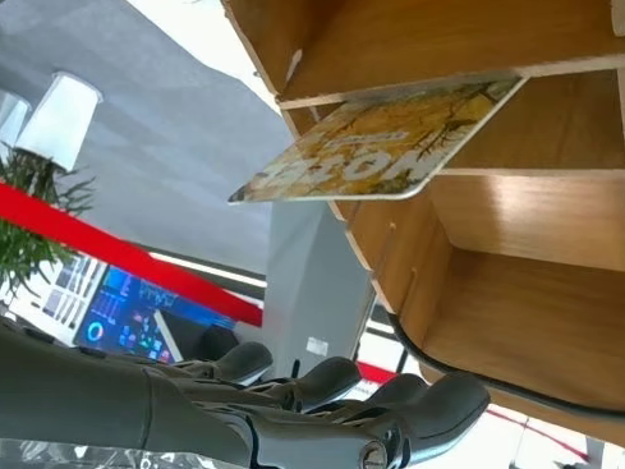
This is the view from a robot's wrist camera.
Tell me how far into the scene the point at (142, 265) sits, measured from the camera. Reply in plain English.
Approximately 1011mm.
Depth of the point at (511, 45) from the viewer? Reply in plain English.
The camera is 110mm from the point at (511, 45).
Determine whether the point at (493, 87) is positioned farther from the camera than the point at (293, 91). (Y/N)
N
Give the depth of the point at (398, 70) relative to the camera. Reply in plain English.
About 129mm.
